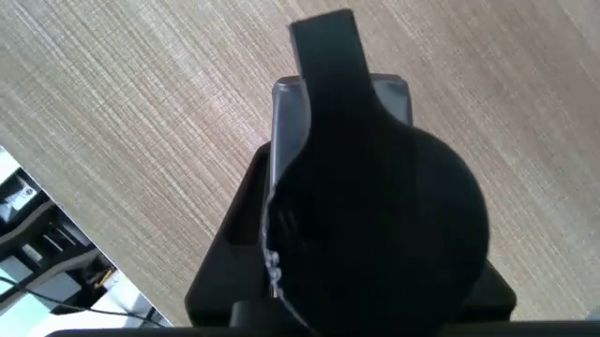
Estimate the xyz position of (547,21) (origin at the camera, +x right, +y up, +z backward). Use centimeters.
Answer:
(16.6, 9.7, -20.3)

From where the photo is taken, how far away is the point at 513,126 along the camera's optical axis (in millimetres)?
197

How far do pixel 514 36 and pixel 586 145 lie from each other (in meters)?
0.088

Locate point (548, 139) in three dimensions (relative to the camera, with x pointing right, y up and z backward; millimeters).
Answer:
(165, 18, -200)

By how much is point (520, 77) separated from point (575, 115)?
0.047m

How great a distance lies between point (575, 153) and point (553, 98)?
3.9cm

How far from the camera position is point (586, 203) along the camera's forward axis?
7.98 inches

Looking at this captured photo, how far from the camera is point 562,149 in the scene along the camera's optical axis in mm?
201

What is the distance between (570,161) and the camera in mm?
202

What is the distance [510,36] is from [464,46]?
0.115ft

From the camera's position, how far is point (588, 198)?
203mm

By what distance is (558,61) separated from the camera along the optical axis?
0.670 ft

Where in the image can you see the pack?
(292, 122)

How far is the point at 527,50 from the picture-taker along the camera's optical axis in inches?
7.93

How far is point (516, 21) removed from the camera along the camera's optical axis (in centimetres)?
20.1
